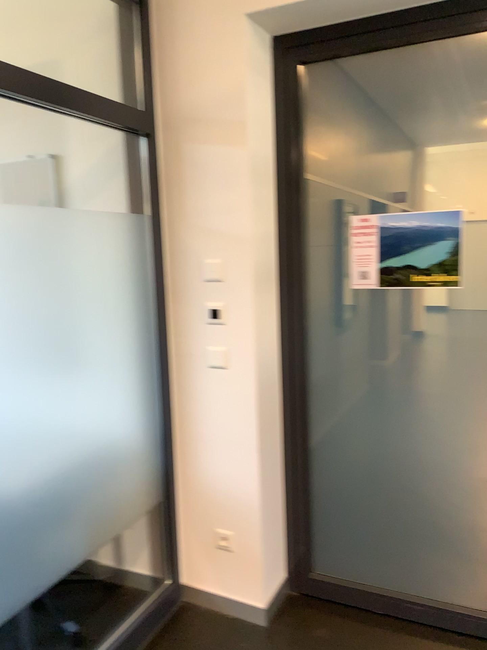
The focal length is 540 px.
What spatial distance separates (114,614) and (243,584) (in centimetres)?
54

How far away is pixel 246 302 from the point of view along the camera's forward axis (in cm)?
215

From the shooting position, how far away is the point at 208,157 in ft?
6.91

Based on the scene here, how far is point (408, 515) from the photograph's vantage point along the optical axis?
124 inches

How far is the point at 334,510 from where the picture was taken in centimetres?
324

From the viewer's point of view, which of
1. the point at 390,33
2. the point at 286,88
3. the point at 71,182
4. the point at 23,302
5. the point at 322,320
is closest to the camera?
the point at 23,302

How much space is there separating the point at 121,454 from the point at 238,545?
2.04ft

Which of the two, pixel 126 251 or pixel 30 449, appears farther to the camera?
pixel 126 251

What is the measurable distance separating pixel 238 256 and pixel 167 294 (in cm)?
36

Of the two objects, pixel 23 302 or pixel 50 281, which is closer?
pixel 23 302

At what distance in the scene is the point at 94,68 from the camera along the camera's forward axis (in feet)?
7.42

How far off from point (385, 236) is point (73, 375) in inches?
51.0

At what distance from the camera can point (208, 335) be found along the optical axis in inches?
87.0

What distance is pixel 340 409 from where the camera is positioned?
4969mm

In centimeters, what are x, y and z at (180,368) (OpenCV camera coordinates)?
(-26, 21, 230)

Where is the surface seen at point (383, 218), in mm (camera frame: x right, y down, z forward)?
(559, -395, 2152)

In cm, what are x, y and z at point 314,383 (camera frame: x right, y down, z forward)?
(61, 55, 455)

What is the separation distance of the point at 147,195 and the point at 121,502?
4.23 feet

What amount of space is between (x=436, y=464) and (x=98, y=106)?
3184 millimetres

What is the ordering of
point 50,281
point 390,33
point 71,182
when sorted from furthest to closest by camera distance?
point 71,182 > point 390,33 > point 50,281

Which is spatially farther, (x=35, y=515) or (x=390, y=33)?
(x=390, y=33)

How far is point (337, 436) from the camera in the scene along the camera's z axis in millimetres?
4434

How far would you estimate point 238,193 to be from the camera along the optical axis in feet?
6.87
